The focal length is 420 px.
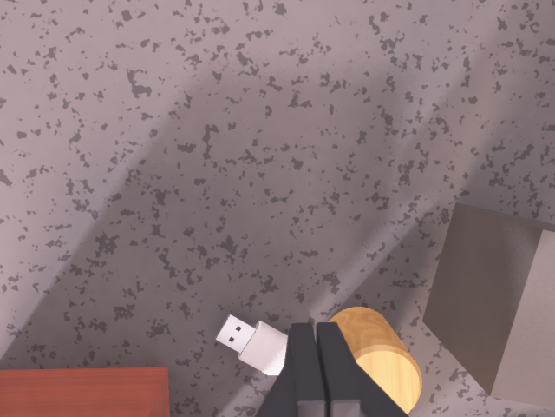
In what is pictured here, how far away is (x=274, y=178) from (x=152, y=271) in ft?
0.199

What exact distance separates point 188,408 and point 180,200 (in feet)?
0.289

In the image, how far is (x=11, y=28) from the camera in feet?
0.498

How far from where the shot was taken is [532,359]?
12.2 cm

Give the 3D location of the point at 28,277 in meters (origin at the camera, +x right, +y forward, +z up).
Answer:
(-0.098, 0.166, -0.027)

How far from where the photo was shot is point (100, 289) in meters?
0.168

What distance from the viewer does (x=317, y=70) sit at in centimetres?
15.8

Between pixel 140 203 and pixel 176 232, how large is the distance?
0.017 metres

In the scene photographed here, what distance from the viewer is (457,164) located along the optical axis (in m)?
0.166

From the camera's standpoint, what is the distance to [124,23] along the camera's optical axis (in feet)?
0.502

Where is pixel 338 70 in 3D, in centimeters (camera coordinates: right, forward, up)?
(2.3, 15.8, 5.1)

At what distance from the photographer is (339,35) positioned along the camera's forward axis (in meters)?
0.157

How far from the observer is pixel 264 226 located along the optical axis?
0.547 feet

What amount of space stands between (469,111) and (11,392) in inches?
7.91
